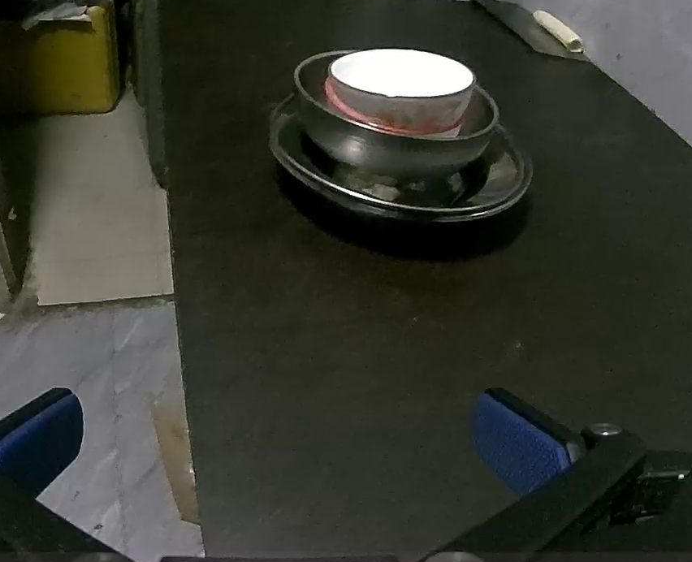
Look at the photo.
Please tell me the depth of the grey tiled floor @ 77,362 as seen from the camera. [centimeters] Approximately 113.9 centimeters.
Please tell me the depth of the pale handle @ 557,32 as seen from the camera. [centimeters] Approximately 67.3 centimeters.
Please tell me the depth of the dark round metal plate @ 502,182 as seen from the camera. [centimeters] Approximately 36.7 centimeters.
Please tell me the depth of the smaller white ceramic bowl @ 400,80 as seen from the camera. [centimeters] Approximately 34.1 centimeters.
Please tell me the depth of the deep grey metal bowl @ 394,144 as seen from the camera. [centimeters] Approximately 32.7 centimeters.
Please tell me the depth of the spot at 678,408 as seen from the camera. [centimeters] Approximately 28.2 centimeters.
